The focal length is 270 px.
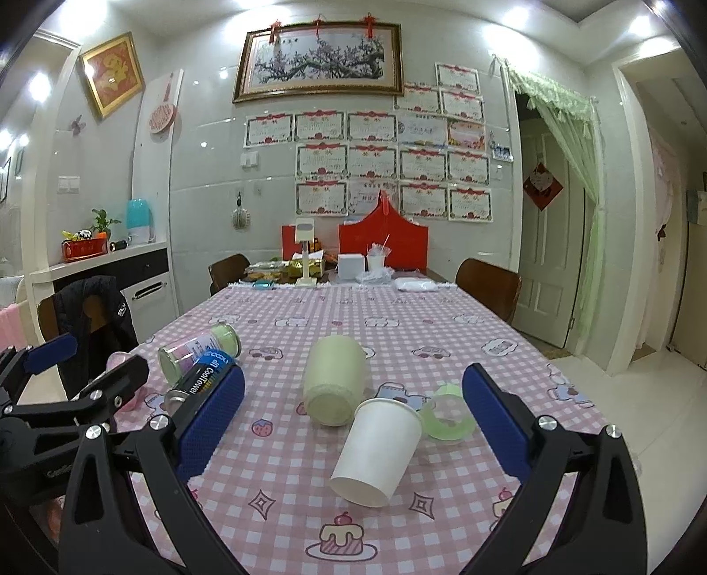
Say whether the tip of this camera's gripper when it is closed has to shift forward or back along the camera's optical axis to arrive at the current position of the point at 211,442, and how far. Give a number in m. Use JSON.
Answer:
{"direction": "back", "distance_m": 0.053}

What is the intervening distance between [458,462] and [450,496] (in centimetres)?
4.8

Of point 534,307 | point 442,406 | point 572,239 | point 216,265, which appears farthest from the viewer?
point 534,307

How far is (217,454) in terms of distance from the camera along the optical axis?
0.23 m

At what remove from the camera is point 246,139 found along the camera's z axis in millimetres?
1288

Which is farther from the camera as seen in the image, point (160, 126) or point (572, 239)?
point (572, 239)

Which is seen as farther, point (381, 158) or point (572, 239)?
point (572, 239)

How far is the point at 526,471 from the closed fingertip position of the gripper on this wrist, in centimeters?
9.1

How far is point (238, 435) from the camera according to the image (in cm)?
26.7

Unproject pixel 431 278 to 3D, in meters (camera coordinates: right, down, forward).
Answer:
(0.329, -0.043, 1.101)

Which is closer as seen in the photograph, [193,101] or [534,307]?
[193,101]

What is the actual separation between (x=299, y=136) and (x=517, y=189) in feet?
4.28

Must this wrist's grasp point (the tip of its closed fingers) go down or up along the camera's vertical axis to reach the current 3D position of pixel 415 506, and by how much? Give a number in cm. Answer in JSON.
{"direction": "down", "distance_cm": 15.9}

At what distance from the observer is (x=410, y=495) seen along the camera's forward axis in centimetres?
19.7

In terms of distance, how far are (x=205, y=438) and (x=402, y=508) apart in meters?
0.20

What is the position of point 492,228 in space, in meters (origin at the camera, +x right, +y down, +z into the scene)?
(0.818, -0.350, 1.423)

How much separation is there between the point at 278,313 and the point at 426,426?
0.50 meters

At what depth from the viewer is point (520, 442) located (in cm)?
6.3

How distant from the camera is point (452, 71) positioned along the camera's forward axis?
46.31 inches

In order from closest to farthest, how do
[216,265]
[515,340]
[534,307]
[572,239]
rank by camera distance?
[515,340], [216,265], [572,239], [534,307]

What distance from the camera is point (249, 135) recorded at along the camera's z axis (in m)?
1.28

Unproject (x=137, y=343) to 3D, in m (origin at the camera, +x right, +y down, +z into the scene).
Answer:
(-0.924, 0.236, 0.888)

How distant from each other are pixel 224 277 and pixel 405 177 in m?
1.02

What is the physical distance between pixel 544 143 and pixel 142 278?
3.12 metres

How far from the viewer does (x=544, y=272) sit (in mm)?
1962

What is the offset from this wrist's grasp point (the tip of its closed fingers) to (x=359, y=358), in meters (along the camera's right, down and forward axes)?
(0.008, 0.052, 0.216)

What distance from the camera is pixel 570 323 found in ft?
5.75
